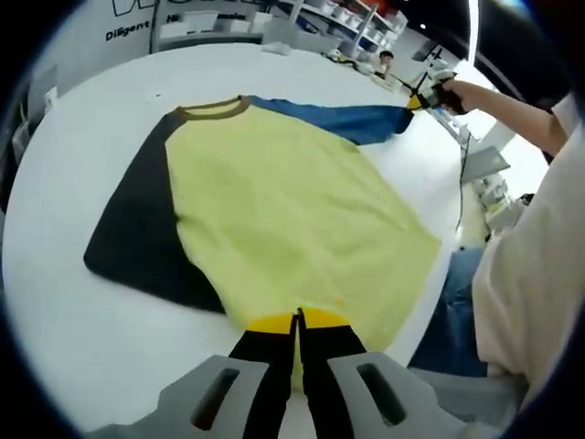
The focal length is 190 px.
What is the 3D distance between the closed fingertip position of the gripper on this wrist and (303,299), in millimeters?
46

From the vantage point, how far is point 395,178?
1.071ft

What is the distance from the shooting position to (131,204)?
14.8 cm

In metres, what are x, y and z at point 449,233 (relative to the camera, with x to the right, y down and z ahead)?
(0.318, 0.029, 0.311)

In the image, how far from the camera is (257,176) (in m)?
0.219

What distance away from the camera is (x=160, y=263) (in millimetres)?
135

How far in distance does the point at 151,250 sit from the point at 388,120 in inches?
20.80

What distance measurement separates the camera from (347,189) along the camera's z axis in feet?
0.851

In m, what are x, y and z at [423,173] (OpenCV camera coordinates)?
(0.318, -0.116, 0.401)

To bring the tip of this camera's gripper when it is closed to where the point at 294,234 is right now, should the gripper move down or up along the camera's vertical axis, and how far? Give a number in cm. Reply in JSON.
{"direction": "up", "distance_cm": 3.5}

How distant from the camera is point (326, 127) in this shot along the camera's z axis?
1.085ft

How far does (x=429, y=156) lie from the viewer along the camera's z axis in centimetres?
49.7

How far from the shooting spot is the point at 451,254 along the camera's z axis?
27.9 centimetres

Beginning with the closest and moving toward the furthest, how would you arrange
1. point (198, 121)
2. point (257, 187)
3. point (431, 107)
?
point (257, 187)
point (198, 121)
point (431, 107)

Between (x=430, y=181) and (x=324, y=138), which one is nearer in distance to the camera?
(x=324, y=138)

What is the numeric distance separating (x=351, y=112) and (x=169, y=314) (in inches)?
18.58

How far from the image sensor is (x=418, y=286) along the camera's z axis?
215 mm

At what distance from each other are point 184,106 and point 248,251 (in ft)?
0.934

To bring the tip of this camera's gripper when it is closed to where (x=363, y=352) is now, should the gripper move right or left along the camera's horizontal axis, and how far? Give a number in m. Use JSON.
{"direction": "right", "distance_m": 0.028}

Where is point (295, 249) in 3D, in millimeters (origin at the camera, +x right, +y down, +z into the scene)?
(-1, 29, 189)

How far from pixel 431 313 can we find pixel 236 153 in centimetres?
34.4

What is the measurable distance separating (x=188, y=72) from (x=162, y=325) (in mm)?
550

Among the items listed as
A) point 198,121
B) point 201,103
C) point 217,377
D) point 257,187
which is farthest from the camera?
point 201,103

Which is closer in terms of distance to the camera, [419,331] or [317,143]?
[419,331]

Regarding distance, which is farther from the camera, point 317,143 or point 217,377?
point 317,143

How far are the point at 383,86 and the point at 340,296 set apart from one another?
4.400 ft

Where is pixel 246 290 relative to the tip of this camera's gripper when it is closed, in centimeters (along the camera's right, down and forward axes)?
(-3.9, 0.9, 2.7)
